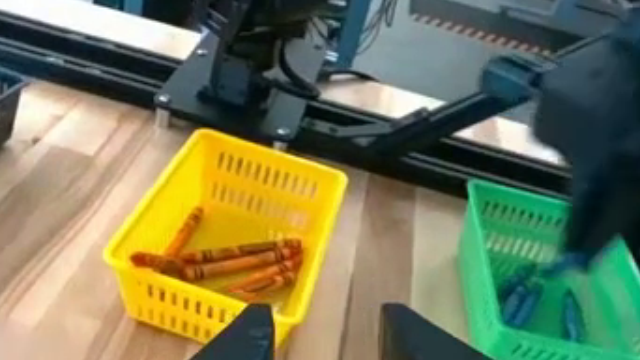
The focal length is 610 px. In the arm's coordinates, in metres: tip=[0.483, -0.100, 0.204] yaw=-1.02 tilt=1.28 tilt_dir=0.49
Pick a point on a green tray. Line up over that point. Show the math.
Green tray: pixel (554, 291)
Where the gripper would land: below the picture
Error right in the picture ≈ 0.243 m
Error up in the picture ≈ 0.268 m
Picture right, in the arm's axes = (cos(yaw), sin(yaw)) = (cos(-1.02), sin(-1.02)) = (0.523, -0.852)
Picture up, in the arm's axes = (-sin(yaw), cos(yaw)) = (0.852, 0.523)
Move = error right × picture right + error up × picture up = 0.243 × (0.523, -0.852) + 0.268 × (0.852, 0.523) = (0.355, -0.067) m
New position = tip + move = (0.483, -0.100) + (0.355, -0.067) = (0.838, -0.167) m
Distance to move = √(0.355² + (-0.067)²) = 0.361 m
Lined up before the move (within 0.02 m)? 0.361 ≥ 0.02, so no
